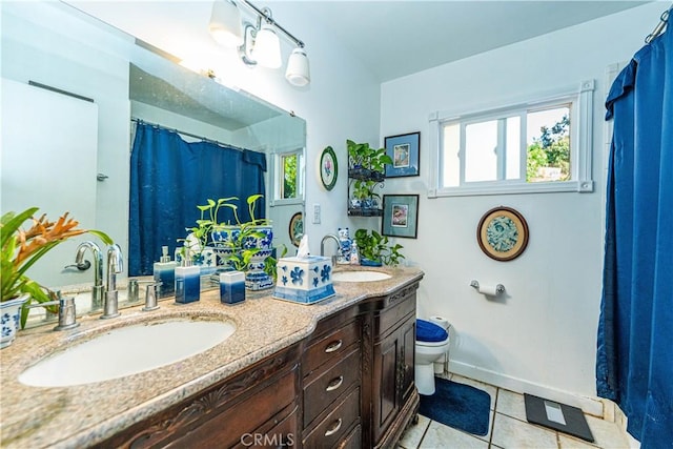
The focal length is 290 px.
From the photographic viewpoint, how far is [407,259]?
233 cm

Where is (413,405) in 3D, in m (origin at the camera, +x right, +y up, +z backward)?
(0.42, -0.98, -1.57)

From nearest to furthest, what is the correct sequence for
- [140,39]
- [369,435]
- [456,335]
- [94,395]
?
[94,395] < [140,39] < [369,435] < [456,335]

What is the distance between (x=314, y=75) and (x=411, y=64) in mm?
886

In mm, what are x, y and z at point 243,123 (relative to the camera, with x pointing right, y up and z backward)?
(-435, 472, -1350)

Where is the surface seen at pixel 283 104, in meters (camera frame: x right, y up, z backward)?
(-0.29, 0.65, -1.56)

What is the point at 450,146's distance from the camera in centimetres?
227

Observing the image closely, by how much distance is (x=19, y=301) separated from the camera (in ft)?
2.15

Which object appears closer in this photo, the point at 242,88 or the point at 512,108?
the point at 242,88

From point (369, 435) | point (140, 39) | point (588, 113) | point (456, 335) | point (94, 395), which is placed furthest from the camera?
point (456, 335)

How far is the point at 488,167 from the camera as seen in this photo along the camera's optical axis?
83.0 inches

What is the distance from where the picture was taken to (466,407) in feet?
5.78

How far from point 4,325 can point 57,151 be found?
1.58ft

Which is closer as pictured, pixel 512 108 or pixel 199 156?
pixel 199 156

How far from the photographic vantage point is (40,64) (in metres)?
0.80

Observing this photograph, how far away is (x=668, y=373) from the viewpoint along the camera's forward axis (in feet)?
3.06

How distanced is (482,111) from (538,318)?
1453 millimetres

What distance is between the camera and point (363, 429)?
121 centimetres

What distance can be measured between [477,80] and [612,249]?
4.57 ft

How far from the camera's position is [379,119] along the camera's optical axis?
2.49 metres

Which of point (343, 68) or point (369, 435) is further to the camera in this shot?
point (343, 68)

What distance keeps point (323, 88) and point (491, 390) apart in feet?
7.51

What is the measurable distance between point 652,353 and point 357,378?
1037 mm
